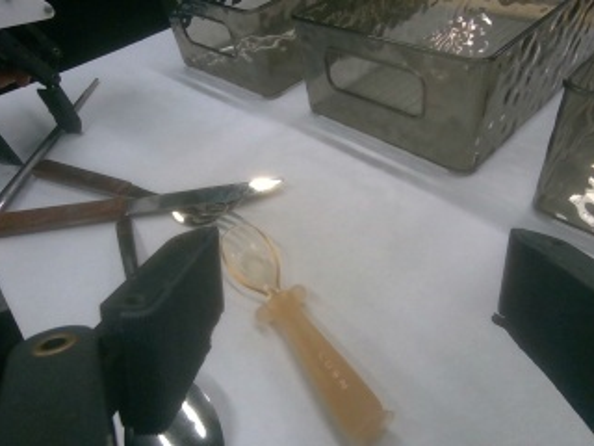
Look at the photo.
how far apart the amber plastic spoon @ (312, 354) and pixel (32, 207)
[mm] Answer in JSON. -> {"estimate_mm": 249}
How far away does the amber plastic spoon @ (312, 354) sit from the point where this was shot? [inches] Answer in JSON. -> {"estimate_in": 7.1}
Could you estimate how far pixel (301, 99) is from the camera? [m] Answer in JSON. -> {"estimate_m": 0.355}
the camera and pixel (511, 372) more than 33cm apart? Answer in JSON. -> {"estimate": false}
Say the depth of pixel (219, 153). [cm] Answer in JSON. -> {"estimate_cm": 31.8}
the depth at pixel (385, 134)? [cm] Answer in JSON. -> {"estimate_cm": 28.2}
